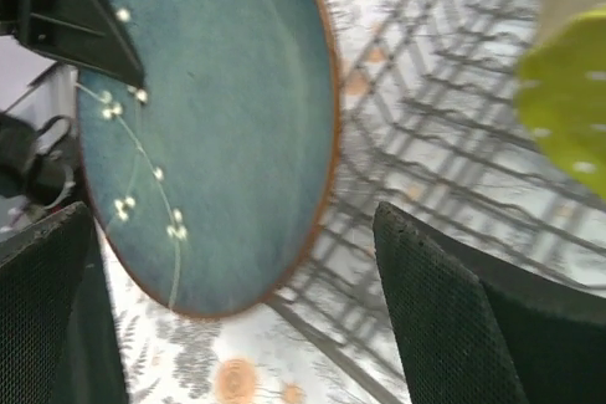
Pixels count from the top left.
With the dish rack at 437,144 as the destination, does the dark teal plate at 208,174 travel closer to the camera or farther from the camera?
Farther.
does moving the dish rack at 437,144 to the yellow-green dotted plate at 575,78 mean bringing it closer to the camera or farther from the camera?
Closer.
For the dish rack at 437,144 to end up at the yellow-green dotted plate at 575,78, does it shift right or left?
Right.
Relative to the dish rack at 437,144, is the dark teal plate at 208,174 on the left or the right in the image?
Left.
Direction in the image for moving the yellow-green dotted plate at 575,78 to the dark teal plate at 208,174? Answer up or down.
Down.
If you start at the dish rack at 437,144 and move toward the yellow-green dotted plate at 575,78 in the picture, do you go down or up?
Up.
